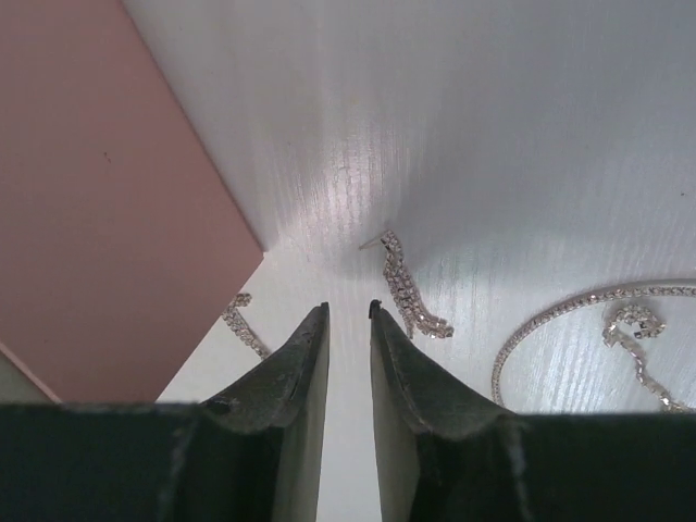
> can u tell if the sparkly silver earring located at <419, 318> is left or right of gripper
Going by the photo, right.
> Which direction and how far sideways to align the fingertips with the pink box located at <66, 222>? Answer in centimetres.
6.2 centimetres to the left, approximately.
